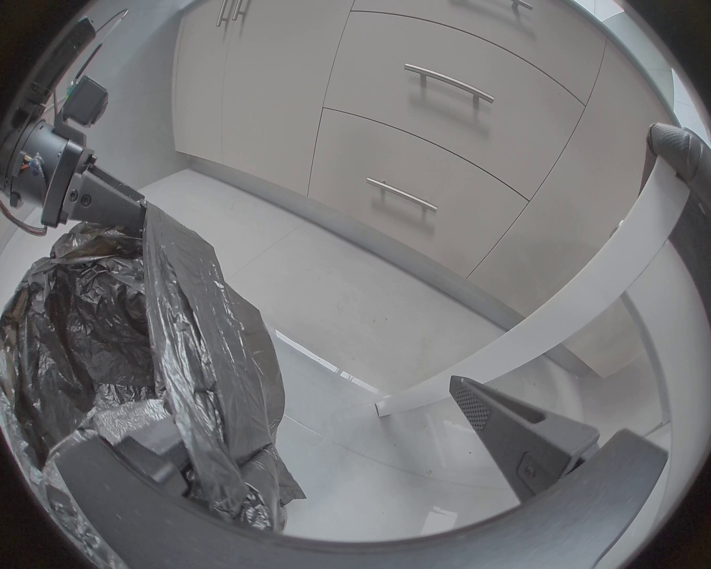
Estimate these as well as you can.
(1) Estimate depth: the surface at x=372, y=390. Answer in a sentence.
Solution: The surface at x=372, y=390 sits about 320 millimetres away.
(2) Estimate depth: the surface at x=364, y=339. Answer in a sentence.
Solution: The surface at x=364, y=339 sits about 384 millimetres away.
(3) Estimate depth: the surface at x=379, y=129. Answer in a sentence.
Solution: The surface at x=379, y=129 sits about 306 millimetres away.
(4) Estimate depth: the surface at x=441, y=436. Answer in a sentence.
Solution: The surface at x=441, y=436 sits about 286 millimetres away.
(5) Estimate depth: the surface at x=238, y=206. Answer in a sentence.
Solution: The surface at x=238, y=206 sits about 553 millimetres away.
(6) Estimate depth: the surface at x=383, y=326. Answer in a sentence.
Solution: The surface at x=383, y=326 sits about 416 millimetres away.
(7) distance from camera to the surface at x=502, y=276? Answer in a sentence.
Solution: I'd say 381 millimetres.
(8) What is the direct line distance between the surface at x=441, y=436 and the surface at x=383, y=326? Tell me briefly.
Solution: Around 253 millimetres.
